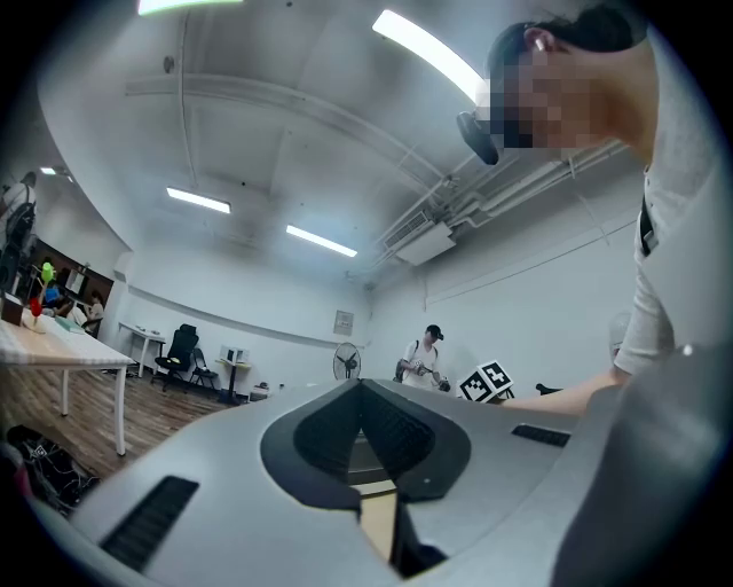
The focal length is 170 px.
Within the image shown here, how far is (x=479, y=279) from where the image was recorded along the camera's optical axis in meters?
2.21

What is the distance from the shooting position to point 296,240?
360.7 centimetres

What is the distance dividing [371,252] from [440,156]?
221.1cm

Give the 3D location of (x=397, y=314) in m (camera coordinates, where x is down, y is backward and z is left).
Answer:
(0.461, -3.564, -0.735)

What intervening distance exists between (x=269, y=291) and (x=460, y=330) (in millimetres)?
3695

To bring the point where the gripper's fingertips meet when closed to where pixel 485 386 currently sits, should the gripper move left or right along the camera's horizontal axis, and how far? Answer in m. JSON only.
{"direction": "right", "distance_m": 0.222}

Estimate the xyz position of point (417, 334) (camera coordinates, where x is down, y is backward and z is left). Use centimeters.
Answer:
(73.8, -294.7, -97.0)

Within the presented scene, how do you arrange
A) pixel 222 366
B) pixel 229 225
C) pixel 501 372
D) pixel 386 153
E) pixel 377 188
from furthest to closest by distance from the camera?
pixel 229 225, pixel 222 366, pixel 377 188, pixel 386 153, pixel 501 372

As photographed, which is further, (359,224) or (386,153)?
(359,224)

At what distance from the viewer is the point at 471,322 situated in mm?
2152

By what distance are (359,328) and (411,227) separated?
2826 millimetres

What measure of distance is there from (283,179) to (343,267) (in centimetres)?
239.5

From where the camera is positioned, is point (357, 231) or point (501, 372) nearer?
point (501, 372)

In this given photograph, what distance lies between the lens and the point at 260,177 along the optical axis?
220.0 cm

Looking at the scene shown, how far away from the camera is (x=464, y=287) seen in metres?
2.39

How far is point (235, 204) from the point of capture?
8.469 ft

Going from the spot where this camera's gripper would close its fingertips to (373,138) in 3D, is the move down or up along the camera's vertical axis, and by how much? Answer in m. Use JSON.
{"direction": "up", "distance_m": 1.985}

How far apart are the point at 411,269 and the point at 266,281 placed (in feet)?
10.41

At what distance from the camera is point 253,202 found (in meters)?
2.60

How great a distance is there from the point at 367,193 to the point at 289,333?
311.3 cm

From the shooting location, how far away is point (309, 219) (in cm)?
303.3

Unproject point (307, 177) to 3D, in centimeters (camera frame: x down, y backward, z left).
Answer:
(-176.0, -226.1, 84.2)

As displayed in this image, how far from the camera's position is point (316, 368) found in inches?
142.67

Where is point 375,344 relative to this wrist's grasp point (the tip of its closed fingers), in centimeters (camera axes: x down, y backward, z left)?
(116.4, -383.8, -27.4)

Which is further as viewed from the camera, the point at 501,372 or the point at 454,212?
the point at 454,212

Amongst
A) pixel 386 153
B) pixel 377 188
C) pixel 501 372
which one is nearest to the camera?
pixel 501 372

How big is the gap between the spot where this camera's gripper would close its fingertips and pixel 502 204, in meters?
2.45
